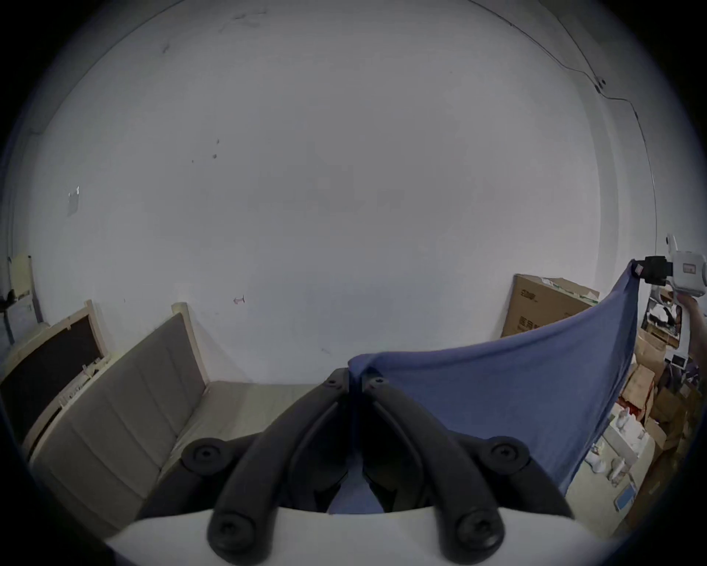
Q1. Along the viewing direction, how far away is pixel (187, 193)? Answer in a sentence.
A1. Measured from the camera, pixel (187, 193) is 0.574 m away.

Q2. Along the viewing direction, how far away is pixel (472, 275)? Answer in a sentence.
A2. Measured from the camera, pixel (472, 275) is 0.820 m away.

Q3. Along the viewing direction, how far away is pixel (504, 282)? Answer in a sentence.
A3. Measured from the camera, pixel (504, 282) is 0.859 m away.

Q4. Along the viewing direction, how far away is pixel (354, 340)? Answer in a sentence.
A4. Measured from the camera, pixel (354, 340) is 0.821 m away.

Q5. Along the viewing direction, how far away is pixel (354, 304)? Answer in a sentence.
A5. Measured from the camera, pixel (354, 304) is 0.780 m away.

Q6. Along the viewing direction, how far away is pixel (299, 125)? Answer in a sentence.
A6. Measured from the camera, pixel (299, 125) is 0.572 m away.

